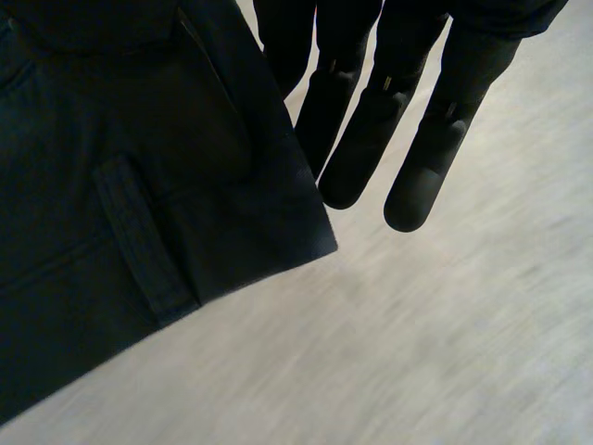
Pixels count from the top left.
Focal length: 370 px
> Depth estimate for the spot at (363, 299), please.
21.2in
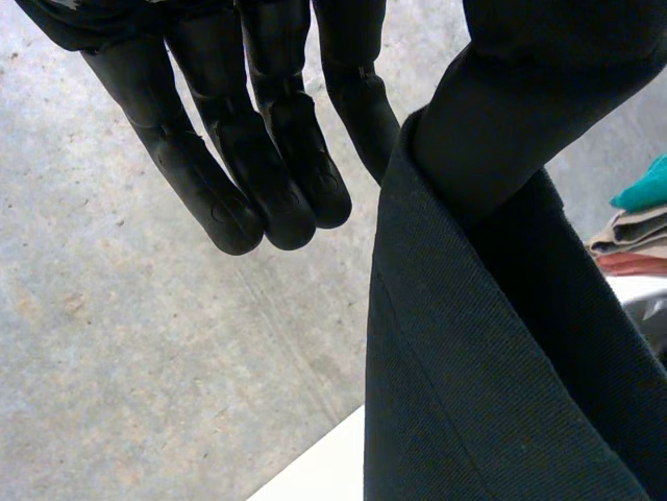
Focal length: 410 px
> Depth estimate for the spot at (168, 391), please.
25.4in
